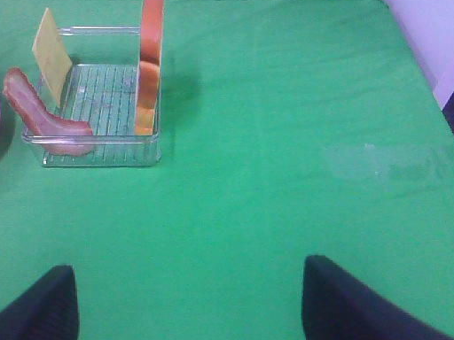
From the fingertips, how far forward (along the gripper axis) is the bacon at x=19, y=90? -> The bacon at x=19, y=90: 32.6 cm.
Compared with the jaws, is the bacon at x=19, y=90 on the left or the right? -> Left.
